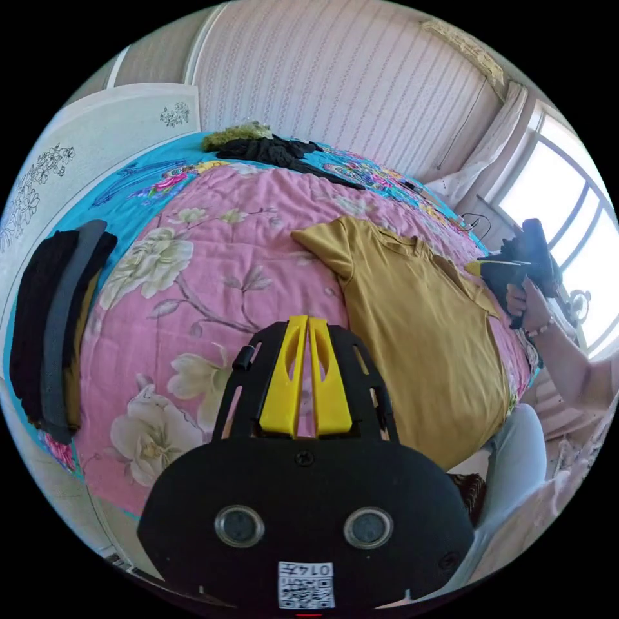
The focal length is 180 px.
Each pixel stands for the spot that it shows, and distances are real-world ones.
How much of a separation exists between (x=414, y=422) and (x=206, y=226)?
0.509m

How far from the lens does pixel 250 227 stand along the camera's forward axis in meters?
0.330

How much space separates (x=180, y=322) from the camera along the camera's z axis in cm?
19.3

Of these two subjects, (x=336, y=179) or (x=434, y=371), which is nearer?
(x=434, y=371)

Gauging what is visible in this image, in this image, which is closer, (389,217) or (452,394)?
(452,394)

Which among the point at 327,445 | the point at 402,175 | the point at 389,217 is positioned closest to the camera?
the point at 327,445

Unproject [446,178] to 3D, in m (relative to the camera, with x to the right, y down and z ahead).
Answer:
(1.572, -1.606, 1.409)

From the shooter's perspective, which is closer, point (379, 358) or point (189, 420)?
point (189, 420)

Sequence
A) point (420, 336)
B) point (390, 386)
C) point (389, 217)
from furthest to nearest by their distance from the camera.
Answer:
1. point (389, 217)
2. point (420, 336)
3. point (390, 386)

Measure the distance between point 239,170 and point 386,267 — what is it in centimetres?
58.6

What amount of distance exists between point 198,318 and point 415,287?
0.412 meters

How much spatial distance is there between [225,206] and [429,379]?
21.71 inches

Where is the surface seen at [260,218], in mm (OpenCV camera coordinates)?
(-115, -208, 351)

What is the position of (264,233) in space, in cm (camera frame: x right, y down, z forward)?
(-9.8, -16.0, 33.1)

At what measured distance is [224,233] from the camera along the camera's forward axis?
1.006ft

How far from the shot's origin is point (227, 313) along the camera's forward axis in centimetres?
22.0

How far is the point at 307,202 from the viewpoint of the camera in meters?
0.438

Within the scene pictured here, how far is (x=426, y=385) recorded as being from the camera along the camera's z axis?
247 mm

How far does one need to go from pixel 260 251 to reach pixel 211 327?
0.165 metres

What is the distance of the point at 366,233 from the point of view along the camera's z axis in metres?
0.408

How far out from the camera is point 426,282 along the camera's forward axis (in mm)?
404

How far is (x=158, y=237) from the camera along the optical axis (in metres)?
0.268

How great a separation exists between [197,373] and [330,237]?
32.3cm
